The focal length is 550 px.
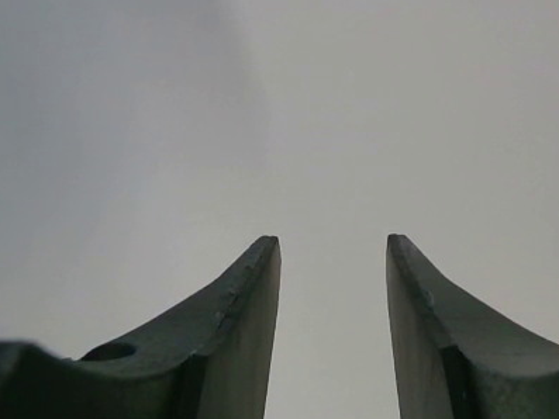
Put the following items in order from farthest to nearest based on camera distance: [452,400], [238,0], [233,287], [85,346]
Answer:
[85,346] > [238,0] > [233,287] > [452,400]

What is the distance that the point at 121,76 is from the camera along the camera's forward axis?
262mm

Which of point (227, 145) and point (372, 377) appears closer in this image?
point (227, 145)

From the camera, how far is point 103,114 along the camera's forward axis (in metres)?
0.266

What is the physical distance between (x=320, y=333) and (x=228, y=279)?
0.226 m

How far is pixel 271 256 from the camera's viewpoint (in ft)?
0.425

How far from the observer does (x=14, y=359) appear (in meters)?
0.037

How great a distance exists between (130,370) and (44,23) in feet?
0.740

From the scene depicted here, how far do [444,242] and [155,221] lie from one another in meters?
0.165

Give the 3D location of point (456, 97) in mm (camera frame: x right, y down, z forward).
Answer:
(98, -62, 293)

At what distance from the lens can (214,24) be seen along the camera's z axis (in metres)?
0.262

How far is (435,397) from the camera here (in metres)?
0.078

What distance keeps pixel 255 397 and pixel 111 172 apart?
18.8 centimetres

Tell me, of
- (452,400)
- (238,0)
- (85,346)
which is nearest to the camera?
(452,400)

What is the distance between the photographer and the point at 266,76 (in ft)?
0.898

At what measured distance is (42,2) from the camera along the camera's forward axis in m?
0.246

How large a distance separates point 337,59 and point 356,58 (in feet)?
0.035

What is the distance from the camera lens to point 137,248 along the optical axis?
11.41 inches

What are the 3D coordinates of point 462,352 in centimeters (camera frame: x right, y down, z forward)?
(2.4, 1.9, 7.1)

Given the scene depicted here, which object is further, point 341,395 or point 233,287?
point 341,395

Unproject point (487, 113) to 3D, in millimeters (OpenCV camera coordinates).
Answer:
(118, -55, 299)

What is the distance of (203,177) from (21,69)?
9.4cm
